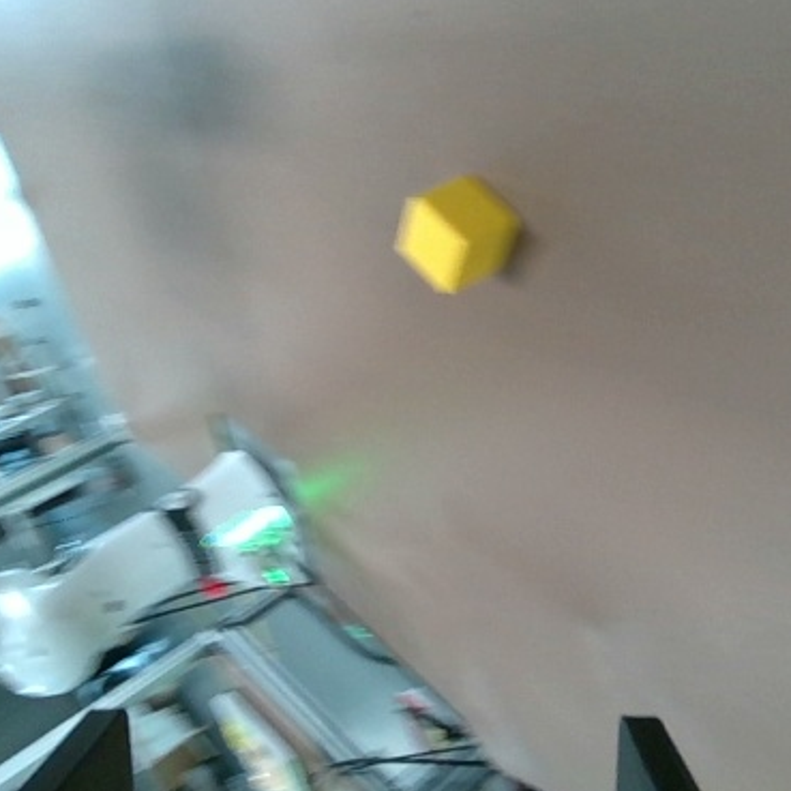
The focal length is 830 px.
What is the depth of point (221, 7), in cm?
67.9
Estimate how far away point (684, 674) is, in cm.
63.3
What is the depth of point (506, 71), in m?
0.485
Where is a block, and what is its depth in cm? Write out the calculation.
Position in the image: (459, 230)
Opposite edges: (417, 271), (494, 194)
Span in pixels = sqrt((494 - 417)**2 + (271 - 194)**2) = 109 px
Physical span ~ 7.1 cm
Depth = focal length * physical span / span in pixels = 830 * 7.1 / 109 = 54.1 cm
